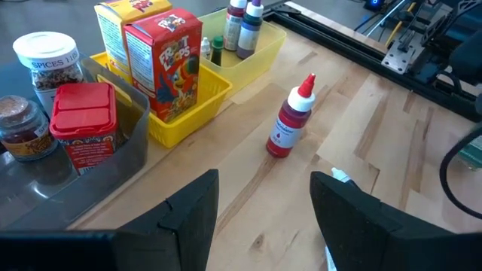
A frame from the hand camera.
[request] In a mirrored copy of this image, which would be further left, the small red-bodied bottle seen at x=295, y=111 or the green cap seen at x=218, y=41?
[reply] The small red-bodied bottle.
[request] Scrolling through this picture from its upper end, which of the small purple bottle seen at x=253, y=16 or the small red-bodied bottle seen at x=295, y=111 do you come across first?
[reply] The small purple bottle.
